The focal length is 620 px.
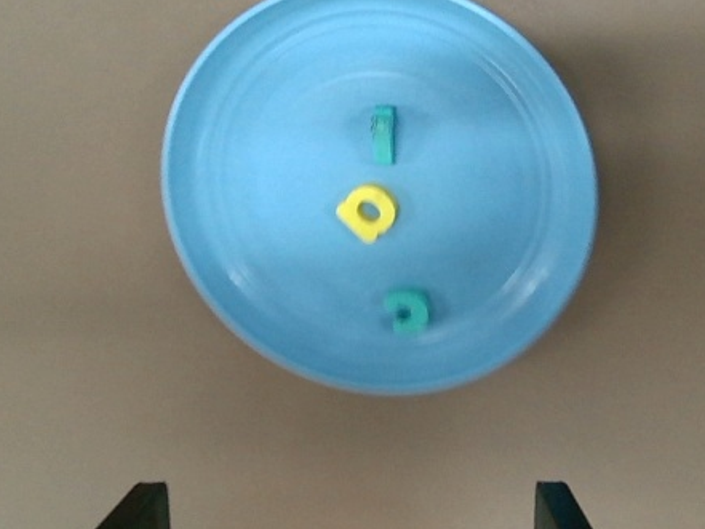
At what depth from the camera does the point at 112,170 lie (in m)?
0.324

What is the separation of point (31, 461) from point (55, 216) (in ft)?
0.614

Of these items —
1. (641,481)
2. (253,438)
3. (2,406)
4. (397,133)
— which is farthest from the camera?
(2,406)

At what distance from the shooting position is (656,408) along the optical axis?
32.2 cm

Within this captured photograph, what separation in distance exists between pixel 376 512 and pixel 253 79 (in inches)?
10.59

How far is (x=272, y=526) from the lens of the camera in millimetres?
411

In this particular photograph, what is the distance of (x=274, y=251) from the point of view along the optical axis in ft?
1.042

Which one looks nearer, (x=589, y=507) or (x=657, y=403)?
(x=657, y=403)

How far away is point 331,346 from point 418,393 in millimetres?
59

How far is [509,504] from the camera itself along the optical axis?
36.7 cm

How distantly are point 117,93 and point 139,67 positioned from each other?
0.060 ft

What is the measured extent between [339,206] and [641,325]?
0.536 ft

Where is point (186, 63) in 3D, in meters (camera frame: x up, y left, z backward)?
(0.094, 0.077, -0.294)

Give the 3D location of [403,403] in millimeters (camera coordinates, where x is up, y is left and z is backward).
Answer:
(-79, -29, -351)

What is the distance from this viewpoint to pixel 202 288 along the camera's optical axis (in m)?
0.312

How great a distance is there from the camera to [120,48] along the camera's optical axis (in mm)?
297

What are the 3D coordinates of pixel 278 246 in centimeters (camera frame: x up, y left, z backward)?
(0.9, 3.7, -31.6)

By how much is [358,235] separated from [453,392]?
0.106 m

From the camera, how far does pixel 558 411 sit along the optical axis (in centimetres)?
33.4

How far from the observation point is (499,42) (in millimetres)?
245

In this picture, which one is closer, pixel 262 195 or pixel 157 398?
pixel 262 195

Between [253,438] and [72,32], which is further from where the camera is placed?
[253,438]

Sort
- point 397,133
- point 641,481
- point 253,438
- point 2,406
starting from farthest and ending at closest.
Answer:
point 2,406, point 253,438, point 641,481, point 397,133
